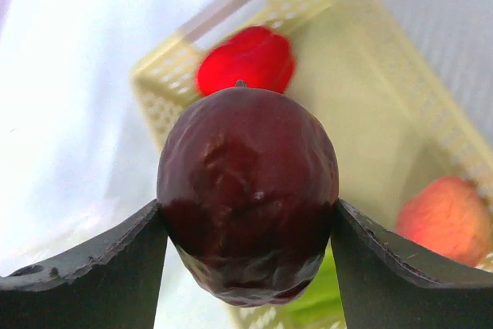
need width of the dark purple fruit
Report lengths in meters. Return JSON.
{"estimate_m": 0.066}
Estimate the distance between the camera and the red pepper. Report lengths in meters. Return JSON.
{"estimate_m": 0.300}
